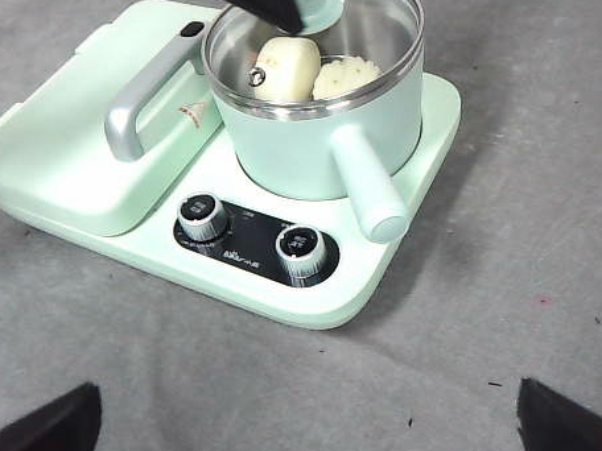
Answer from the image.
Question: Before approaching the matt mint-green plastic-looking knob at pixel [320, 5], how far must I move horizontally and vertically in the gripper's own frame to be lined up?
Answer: It's 0.007 m right and 0.085 m up.

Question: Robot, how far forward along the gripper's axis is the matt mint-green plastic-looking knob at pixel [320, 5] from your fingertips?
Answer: Around 0.319 m forward.

